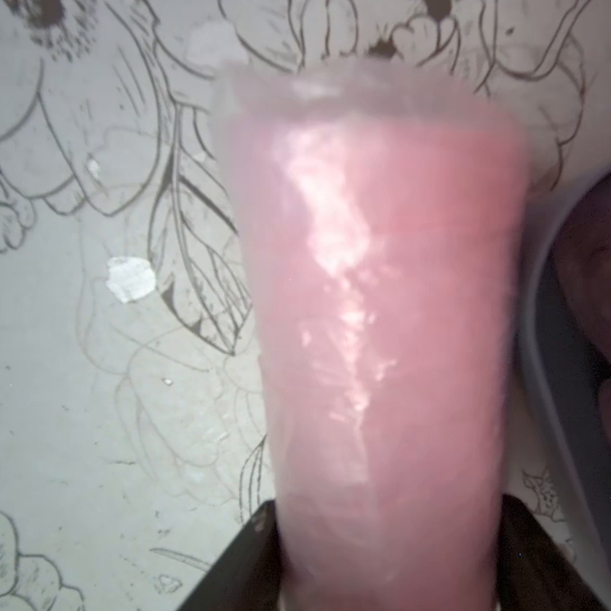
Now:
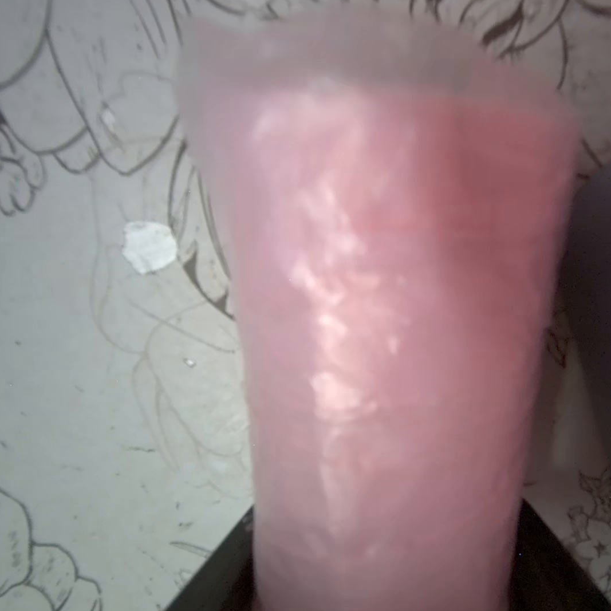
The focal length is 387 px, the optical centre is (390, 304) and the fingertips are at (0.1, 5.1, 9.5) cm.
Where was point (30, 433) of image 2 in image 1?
[18, 450]
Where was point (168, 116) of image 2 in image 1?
[147, 165]
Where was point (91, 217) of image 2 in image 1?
[77, 253]
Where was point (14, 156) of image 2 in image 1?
[7, 201]
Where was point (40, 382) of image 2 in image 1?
[28, 403]
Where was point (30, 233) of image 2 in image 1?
[21, 268]
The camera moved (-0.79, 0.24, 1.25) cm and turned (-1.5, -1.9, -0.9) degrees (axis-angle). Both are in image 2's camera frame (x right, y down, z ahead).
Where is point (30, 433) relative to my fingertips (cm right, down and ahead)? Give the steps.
In image 1: (18, 450)
Lens distortion: small
Corrected for the turn = (18, 450) rotated by (1.5, 1.9, 0.9) degrees = (43, 429)
Shift in x = 43 − 30 = 13 px
Pixels from centre = 43 − 390 = -347 px
Depth = (focal length × move right − pixels from centre × move ahead) ÷ shift = (387 × (-0.79) − (-347) × 1.25) ÷ 13 = (-305.73 − (-433.75)) ÷ 13 = 128.02 ÷ 13 = 9.8 cm
Right of the camera ≈ -9.2 cm
Down from the camera ≈ 3.1 cm
From the fingertips = (right, down, depth) − fingertips = (-9.2, 3.1, 9.8) − (0.1, 5.1, 9.5) = (-9.3, -2.0, 0.3) cm
If I closed now, would that point be between the fingertips? no
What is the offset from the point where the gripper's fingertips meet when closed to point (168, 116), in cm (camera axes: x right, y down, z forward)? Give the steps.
In image 1: (147, 165)
Lens distortion: small, but non-square pixels can throw off triangulation
Depth by eye ≈ 8.3 cm
Right of the camera ≈ -4.8 cm
Down from the camera ≈ -3.8 cm
From the fingertips = (right, down, depth) − fingertips = (-4.8, -3.8, 8.3) − (0.1, 5.1, 9.5) = (-4.9, -8.9, -1.2) cm
If I closed now, would that point be between the fingertips? no
